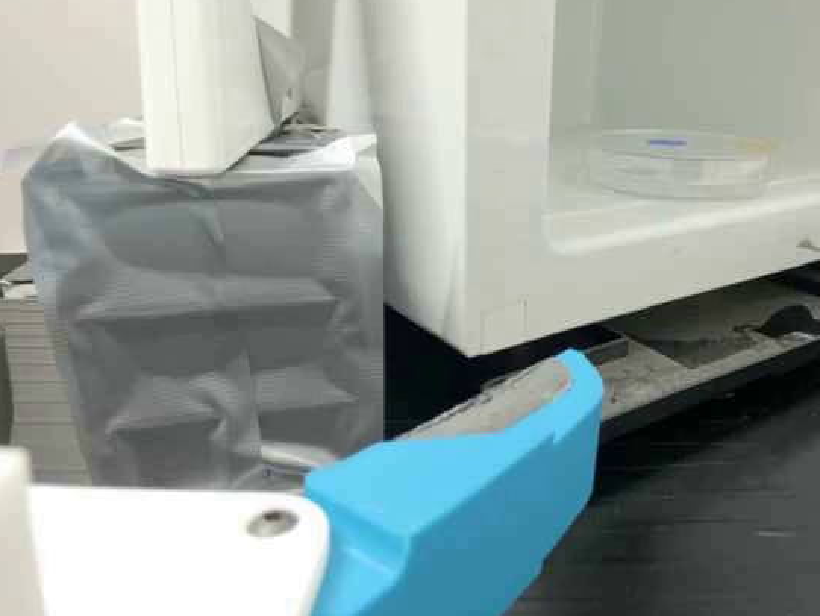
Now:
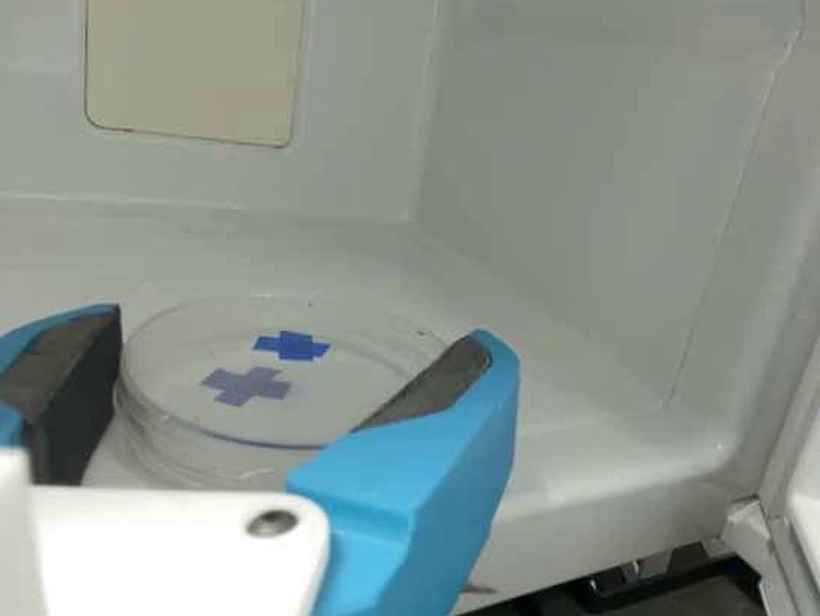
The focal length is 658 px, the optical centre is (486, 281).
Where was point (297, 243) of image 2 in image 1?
hidden
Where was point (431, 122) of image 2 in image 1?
[598, 41]
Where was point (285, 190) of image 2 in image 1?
hidden
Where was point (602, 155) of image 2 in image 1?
[778, 19]
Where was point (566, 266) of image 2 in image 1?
[758, 103]
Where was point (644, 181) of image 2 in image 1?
[819, 25]
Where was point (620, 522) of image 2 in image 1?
out of view
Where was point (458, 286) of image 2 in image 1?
hidden
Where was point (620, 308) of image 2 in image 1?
[813, 115]
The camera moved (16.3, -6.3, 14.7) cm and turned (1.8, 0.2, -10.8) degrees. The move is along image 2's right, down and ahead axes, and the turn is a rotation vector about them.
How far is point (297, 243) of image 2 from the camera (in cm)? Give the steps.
In image 1: hidden, so can't triangulate
Depth by eye ≈ 36.9 cm
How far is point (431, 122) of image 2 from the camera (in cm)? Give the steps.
In image 1: (598, 41)
Lens distortion: small
Without the rotation = (598, 41) rotated by (-1.8, -0.2, 10.8) degrees = (635, 89)
Shift in x = 635 − 431 = 204 px
Pixels from centre = 635 − 486 = 149 px
Depth = (focal length × move right − pixels from centre × move ahead) ÷ shift = (658 × 16.3 − 149 × 14.7) ÷ 204 = (10725.4 − 2190.3) ÷ 204 = 8535.1 ÷ 204 = 41.8 cm
